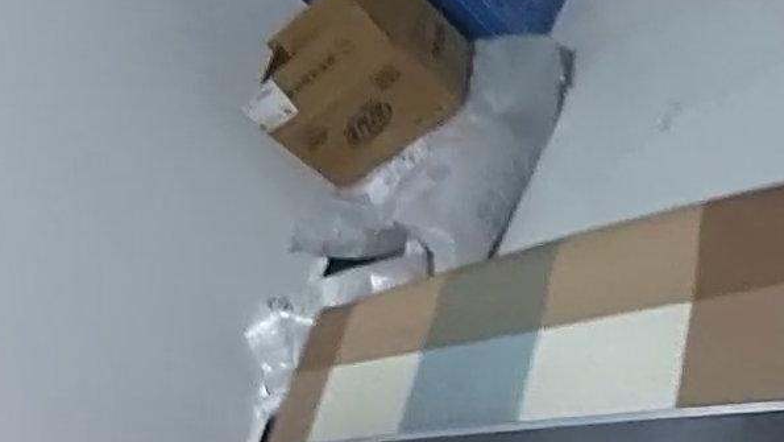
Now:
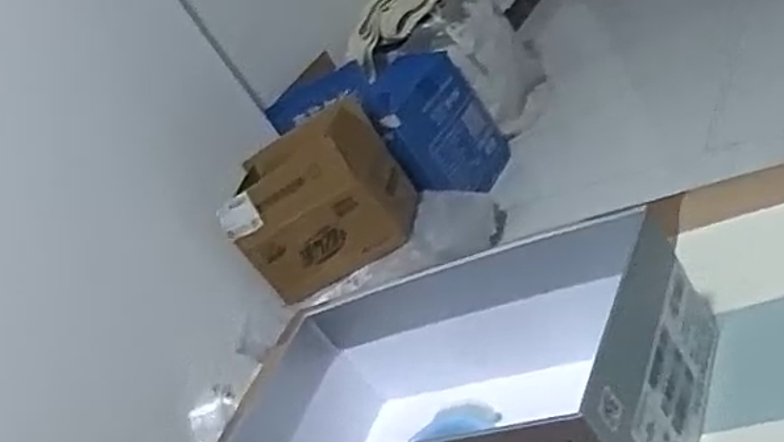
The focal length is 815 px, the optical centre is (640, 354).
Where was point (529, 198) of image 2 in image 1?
[598, 37]
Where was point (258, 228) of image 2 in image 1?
[293, 116]
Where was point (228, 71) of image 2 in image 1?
out of view
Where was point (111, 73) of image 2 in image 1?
out of view
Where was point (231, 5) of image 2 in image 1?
out of view
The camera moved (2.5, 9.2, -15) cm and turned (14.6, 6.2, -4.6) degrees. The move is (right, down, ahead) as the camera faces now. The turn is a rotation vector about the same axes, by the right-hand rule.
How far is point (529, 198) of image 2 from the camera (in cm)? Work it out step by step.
In image 1: (598, 37)
Lens distortion: too large to triangulate
Estimated depth ≈ 145.4 cm
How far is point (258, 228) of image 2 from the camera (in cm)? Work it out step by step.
In image 1: (293, 116)
Lens distortion: too large to triangulate
Estimated depth ≈ 118.9 cm
